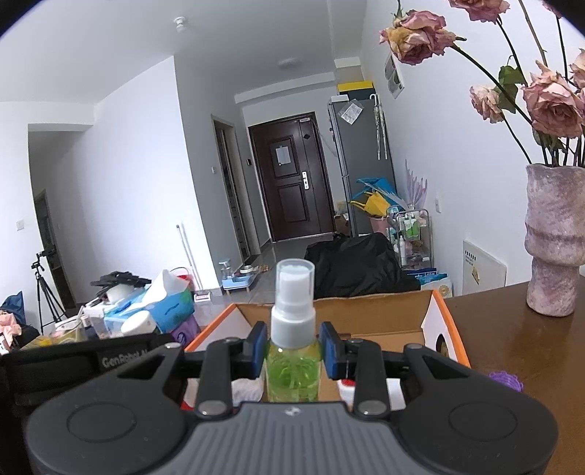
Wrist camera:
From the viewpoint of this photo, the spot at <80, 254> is 3.00 meters away.
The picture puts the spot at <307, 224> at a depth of 4.67 meters.
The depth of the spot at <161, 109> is 2.25 meters.
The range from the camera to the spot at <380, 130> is 2.50 meters.
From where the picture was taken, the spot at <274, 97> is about 4.00 meters away.
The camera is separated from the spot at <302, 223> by 4.68 meters.
